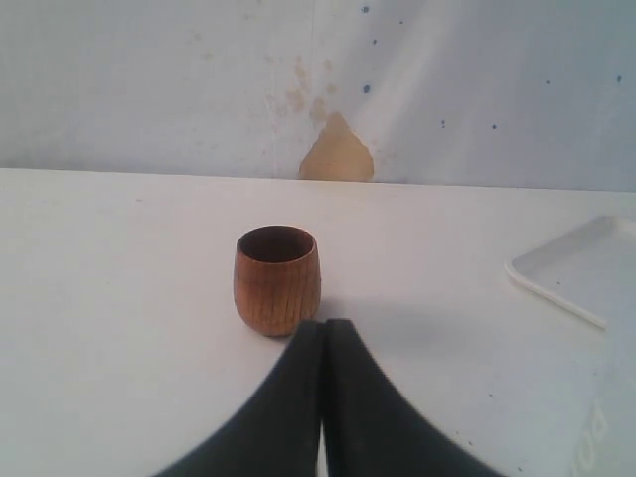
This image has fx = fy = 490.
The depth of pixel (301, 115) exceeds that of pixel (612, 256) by 13.9 centimeters.
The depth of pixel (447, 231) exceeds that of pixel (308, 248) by 17.6 centimeters.
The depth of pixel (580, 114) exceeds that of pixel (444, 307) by 21.5 centimeters.
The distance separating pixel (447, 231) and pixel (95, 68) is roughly 50.8 centimeters.
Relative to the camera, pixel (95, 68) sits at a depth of 66.2 centimeters.
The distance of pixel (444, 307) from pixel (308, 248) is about 14.3 centimeters.
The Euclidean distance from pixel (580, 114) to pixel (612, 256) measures 22.3 centimeters.
